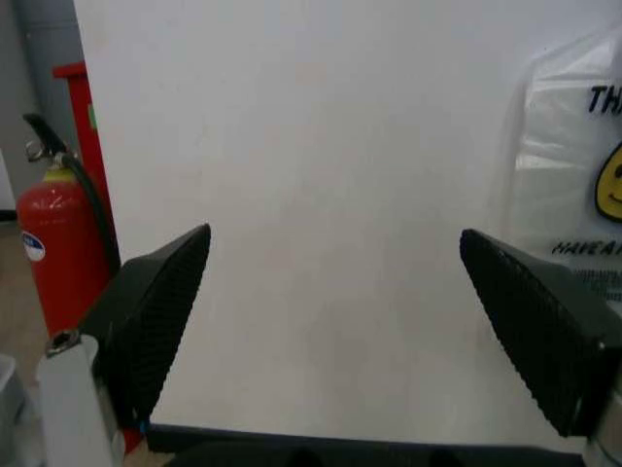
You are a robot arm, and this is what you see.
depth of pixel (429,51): 0.43 meters.
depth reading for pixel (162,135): 0.50 meters.
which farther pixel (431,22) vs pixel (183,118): Pixel (183,118).
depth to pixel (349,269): 0.52 meters.
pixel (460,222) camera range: 0.48 meters.
